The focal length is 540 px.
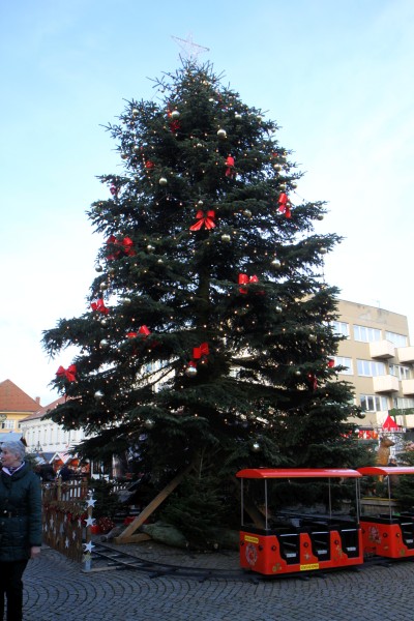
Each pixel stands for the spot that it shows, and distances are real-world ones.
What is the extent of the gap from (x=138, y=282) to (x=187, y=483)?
4515 millimetres

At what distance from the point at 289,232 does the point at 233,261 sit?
1909mm

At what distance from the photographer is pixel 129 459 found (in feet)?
44.9

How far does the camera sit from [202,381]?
1297 centimetres

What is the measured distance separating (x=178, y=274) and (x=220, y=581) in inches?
260

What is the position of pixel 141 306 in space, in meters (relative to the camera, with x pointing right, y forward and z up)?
(-1.37, 11.40, 0.08)

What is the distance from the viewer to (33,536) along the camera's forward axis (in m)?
5.52

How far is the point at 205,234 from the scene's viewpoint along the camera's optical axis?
13.4 m

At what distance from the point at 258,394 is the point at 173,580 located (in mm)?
4696

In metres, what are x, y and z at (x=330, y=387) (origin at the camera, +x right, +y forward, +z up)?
(2.67, 11.78, -1.67)

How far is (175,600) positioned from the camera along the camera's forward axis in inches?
302

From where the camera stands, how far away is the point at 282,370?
12336 millimetres

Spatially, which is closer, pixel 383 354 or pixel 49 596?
pixel 49 596

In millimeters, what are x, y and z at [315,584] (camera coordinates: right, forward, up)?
(1719, 8664, -4352)

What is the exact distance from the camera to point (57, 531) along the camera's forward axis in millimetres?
12000

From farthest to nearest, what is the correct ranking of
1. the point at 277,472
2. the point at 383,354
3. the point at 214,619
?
the point at 383,354 → the point at 277,472 → the point at 214,619

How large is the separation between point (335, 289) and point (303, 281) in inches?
36.8

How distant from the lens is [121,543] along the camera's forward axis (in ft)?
38.9

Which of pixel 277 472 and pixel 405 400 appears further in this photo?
pixel 405 400

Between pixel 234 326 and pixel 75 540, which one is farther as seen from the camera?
pixel 234 326

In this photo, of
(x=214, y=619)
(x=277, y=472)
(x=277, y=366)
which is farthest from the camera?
(x=277, y=366)

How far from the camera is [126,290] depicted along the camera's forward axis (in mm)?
12781

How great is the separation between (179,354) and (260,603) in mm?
5405
